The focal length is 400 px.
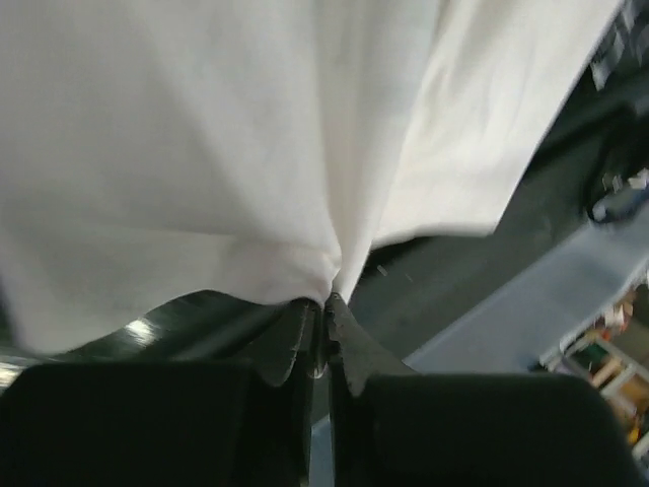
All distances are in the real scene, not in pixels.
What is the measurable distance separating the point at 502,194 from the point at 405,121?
0.100m

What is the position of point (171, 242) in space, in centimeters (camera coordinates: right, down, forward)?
(-5.0, -0.1, 12.7)

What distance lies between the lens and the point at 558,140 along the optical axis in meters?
0.235

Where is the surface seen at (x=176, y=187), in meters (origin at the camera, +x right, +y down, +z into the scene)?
(-0.044, -0.018, 0.115)

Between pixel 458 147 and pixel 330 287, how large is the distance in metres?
0.089

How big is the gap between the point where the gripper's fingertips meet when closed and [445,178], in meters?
0.085

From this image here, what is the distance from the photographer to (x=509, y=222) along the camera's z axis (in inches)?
10.24

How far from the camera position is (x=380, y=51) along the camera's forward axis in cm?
12.6

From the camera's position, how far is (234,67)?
0.341ft

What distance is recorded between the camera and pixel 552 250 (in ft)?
1.124

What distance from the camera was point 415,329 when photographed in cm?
27.4

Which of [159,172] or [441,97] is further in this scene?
[441,97]

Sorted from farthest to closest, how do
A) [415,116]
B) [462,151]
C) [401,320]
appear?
1. [401,320]
2. [462,151]
3. [415,116]

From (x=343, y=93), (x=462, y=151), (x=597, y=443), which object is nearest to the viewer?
(x=597, y=443)

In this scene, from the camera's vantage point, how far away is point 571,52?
0.597 feet

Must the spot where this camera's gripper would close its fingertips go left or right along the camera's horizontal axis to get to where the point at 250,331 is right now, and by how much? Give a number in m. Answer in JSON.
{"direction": "left", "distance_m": 0.032}

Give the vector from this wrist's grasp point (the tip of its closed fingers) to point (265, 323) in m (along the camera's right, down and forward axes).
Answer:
(-0.026, 0.015, 0.031)

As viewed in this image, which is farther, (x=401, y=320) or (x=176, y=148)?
(x=401, y=320)

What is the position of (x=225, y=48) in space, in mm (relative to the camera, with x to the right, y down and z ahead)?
(-26, -51, 100)

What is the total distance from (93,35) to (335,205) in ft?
0.299

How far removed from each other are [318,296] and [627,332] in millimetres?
3686

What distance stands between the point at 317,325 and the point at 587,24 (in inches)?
7.27

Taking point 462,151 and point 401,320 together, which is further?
point 401,320

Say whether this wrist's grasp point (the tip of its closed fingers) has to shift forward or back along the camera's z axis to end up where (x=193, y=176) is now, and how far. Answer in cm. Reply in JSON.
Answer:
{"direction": "back", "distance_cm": 3.4}

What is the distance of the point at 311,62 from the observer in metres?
0.117

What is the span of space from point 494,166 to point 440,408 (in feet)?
0.624

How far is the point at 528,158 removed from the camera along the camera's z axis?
0.701 feet
